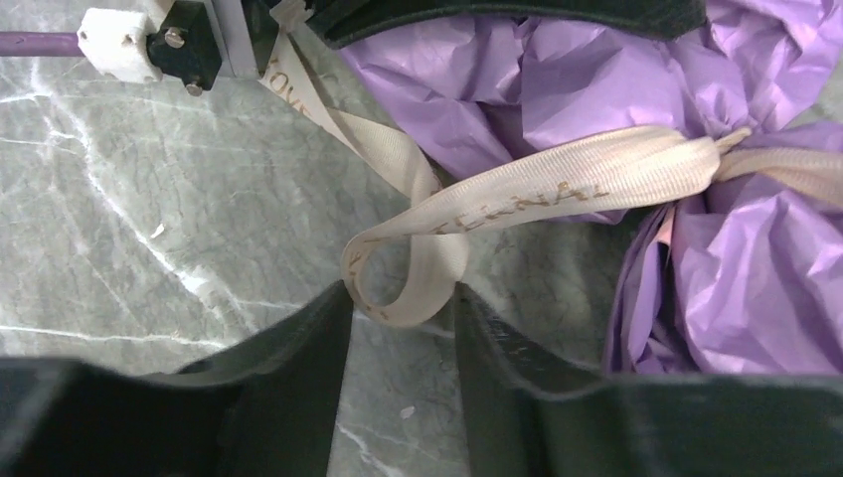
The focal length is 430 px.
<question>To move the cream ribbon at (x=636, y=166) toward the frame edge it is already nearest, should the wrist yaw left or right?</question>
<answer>left</answer>
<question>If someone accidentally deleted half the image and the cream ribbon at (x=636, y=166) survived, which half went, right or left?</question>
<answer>left</answer>
